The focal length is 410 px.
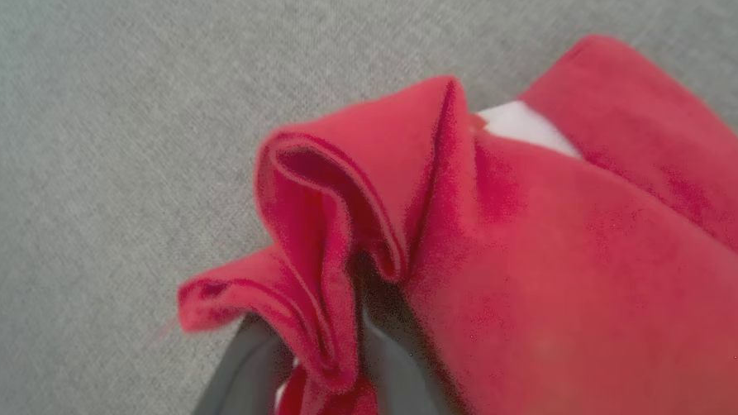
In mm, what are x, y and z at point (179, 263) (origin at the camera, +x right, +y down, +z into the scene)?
(-61, 18, 128)

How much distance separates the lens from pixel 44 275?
14.4cm

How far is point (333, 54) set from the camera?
128 mm

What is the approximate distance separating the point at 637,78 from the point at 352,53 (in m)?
0.077

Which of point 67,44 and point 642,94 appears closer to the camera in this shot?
point 642,94

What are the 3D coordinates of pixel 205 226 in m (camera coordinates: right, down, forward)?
(-0.053, 0.006, 0.127)

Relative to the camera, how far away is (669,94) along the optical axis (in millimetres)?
108

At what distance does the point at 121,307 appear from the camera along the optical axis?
132 millimetres

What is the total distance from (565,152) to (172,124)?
0.122m

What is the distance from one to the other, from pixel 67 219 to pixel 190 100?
0.067 m

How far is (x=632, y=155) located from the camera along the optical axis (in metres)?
0.107

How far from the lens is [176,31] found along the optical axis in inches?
5.50

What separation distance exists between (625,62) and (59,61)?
19.8 cm

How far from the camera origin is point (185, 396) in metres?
0.125

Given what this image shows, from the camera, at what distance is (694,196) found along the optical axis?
10.4 centimetres

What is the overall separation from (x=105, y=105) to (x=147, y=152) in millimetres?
30

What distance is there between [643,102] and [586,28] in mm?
27

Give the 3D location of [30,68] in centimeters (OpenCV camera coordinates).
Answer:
(-14.4, -5.9, 15.4)

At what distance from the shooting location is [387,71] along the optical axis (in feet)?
0.407
